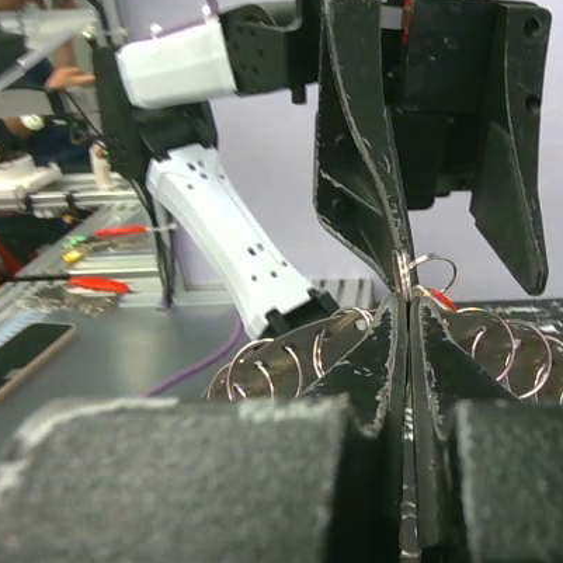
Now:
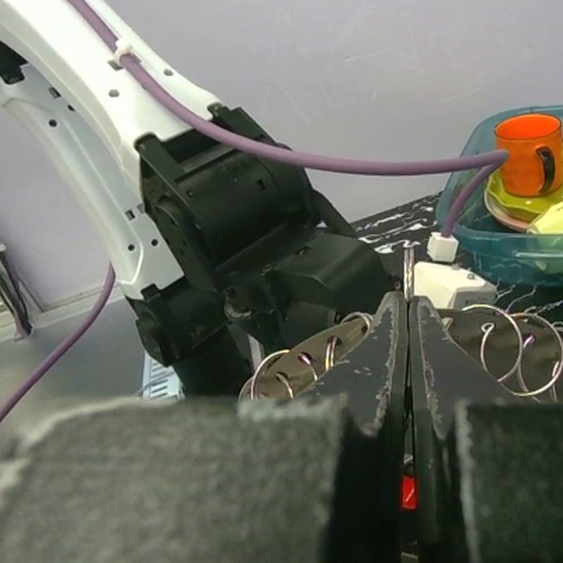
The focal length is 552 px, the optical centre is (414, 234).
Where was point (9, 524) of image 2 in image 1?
on the gripper
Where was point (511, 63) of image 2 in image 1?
out of view
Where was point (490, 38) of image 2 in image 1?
out of view
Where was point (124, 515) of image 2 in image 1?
on the gripper
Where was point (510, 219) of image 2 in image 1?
out of view
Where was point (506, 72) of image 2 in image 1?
out of view
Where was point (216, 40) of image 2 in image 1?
hidden
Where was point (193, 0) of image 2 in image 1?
hidden
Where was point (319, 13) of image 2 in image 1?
hidden
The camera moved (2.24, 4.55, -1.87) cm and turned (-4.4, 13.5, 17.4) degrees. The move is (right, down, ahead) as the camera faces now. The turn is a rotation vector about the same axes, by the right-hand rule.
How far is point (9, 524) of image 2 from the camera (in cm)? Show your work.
Match in image 1: it moves with the camera, so can't triangulate
Estimated depth ≈ 3.0 cm
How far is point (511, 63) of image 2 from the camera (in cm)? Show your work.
Match in image 1: out of view, so can't triangulate
Estimated depth ≈ 84.6 cm
